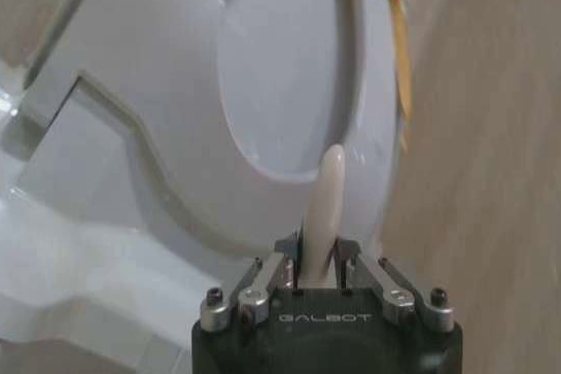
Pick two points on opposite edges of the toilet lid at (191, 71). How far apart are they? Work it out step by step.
Actual size: about 42.0 cm
Edges: (39, 71), (393, 71)
Size in pixels = 393 - 39 = 354 px
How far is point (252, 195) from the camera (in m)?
0.361
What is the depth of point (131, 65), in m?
0.288
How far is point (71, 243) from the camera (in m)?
0.276
